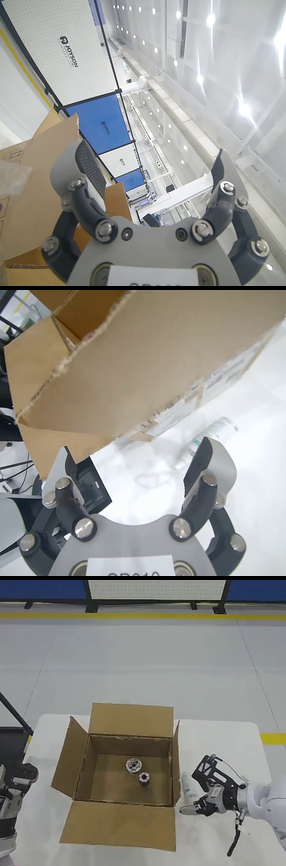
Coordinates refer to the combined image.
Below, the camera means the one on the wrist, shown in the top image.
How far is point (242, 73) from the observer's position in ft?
15.91

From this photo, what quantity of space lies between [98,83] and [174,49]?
783.7cm

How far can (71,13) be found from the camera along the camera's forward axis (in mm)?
1562

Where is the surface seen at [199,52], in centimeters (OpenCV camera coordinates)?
(290.9, -470.3, 634.8)

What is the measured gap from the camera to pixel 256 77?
4.42 m

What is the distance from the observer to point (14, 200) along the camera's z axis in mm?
194

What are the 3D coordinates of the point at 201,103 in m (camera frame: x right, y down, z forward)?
(3.558, -2.392, 7.534)

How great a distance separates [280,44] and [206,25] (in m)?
3.40

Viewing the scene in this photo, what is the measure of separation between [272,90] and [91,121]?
6.12 meters

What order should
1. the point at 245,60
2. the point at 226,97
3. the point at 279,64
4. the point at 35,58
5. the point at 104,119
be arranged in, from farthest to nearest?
the point at 226,97 > the point at 245,60 > the point at 279,64 > the point at 104,119 > the point at 35,58

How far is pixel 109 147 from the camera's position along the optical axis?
3495 millimetres

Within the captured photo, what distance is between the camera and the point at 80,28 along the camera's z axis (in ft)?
5.55

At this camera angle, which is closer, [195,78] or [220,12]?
[220,12]

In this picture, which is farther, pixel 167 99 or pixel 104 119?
pixel 167 99

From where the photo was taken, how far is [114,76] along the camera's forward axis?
2.27m

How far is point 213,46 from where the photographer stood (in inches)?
216.78

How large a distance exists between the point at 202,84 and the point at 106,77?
650.8 centimetres

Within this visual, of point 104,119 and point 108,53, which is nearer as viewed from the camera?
point 108,53

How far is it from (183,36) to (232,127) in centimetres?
583.8

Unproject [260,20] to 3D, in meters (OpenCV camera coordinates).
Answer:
(3.890, -4.116, 3.482)

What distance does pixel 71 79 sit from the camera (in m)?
2.10

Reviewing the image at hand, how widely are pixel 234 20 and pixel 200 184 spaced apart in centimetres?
751.0

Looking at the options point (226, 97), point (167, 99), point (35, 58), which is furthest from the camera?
point (167, 99)
